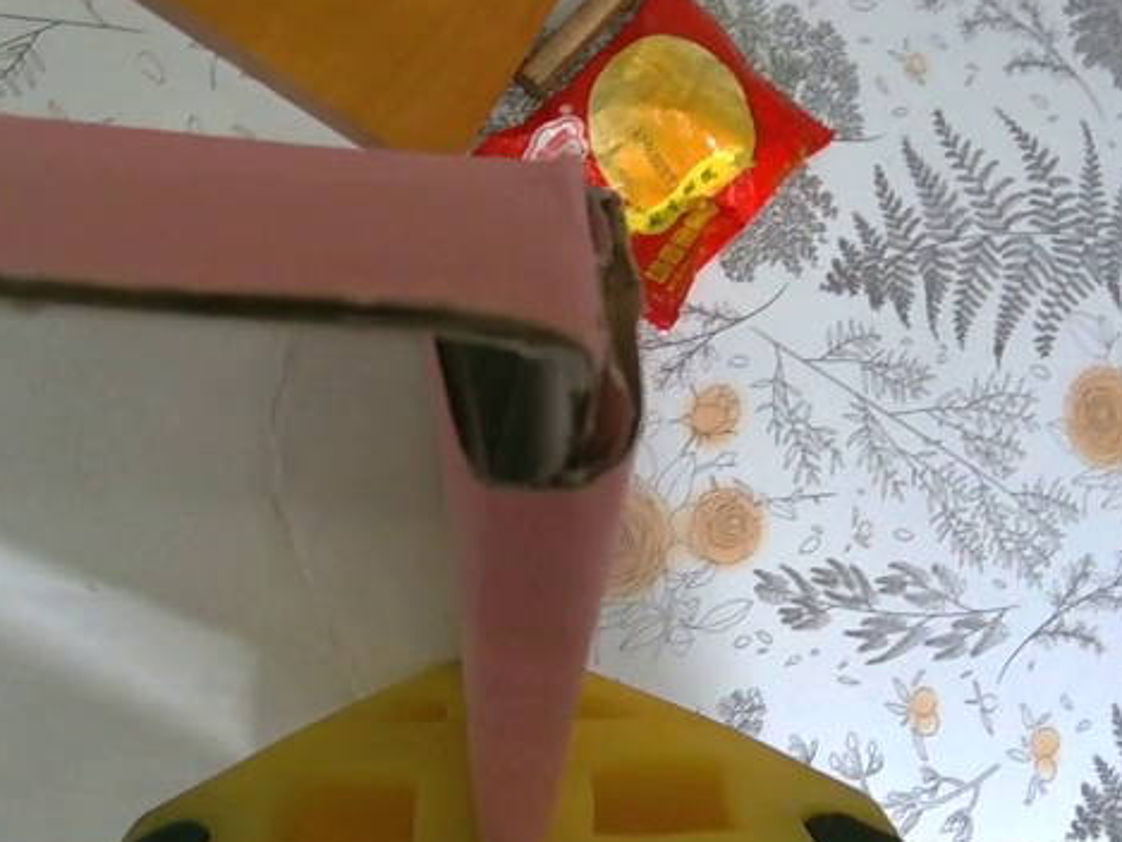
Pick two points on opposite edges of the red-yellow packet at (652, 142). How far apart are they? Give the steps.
True size: about 7.7 cm
Opposite edges: (582, 72), (740, 229)
Size in the image = sqrt((740 - 582)^2 + (229 - 72)^2) = 223 px
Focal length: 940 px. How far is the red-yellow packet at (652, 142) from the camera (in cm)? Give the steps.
Distance = focal length * true size / size in the image = 940 * 7.7 / 223 = 32.5 cm
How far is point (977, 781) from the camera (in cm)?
34.3
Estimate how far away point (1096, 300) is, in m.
0.375
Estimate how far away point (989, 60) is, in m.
0.369
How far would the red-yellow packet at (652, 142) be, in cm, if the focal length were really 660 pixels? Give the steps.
Distance = focal length * true size / size in the image = 660 * 7.7 / 223 = 22.8 cm
